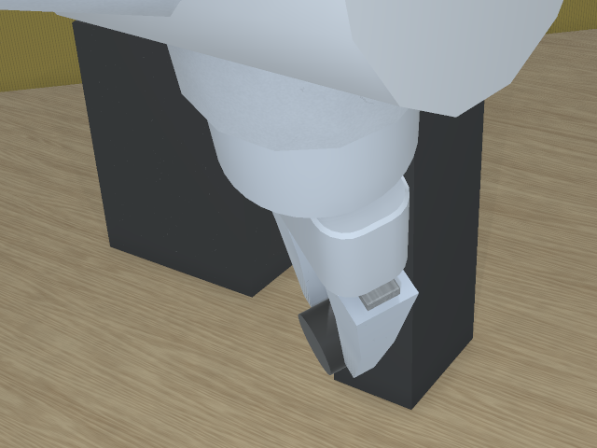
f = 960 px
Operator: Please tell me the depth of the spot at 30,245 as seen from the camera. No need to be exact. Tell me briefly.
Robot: The distance from the camera to the spot at 30,245 is 8ft.
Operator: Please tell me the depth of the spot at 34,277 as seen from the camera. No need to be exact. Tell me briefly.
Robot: The distance from the camera to the spot at 34,277 is 8ft.
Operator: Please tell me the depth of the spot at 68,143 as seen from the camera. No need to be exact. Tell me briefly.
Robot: The distance from the camera to the spot at 68,143 is 10ft.
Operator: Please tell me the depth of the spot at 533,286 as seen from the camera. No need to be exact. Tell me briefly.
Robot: The distance from the camera to the spot at 533,286 is 7ft.
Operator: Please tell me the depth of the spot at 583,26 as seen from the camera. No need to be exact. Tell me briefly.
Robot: The distance from the camera to the spot at 583,26 is 12ft.
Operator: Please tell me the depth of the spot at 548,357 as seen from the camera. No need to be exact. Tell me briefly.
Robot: The distance from the camera to the spot at 548,357 is 7ft.
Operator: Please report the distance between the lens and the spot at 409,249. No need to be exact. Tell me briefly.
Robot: Seen from the camera, the spot at 409,249 lies at a depth of 6ft.
